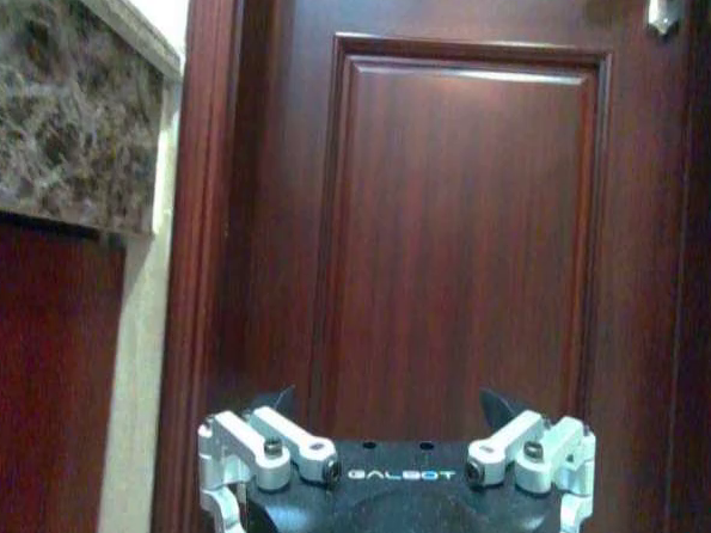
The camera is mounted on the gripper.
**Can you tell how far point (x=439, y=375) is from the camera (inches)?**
Close to 24.5 inches.

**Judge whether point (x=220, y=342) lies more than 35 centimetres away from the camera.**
yes

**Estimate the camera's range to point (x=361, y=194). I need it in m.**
It's about 0.647 metres away.

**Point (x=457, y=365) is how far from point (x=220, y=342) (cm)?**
roughly 36.8 centimetres

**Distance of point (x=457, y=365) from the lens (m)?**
I'd estimate 0.620 metres.

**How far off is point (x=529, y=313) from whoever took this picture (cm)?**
60.7 centimetres, roughly.

